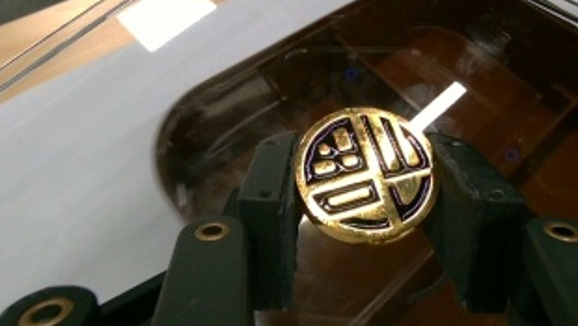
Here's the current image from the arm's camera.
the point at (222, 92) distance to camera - 20 cm.
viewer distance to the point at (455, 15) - 29 cm.
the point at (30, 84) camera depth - 29 cm.
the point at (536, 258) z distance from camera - 6 cm.
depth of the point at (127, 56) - 29 cm.
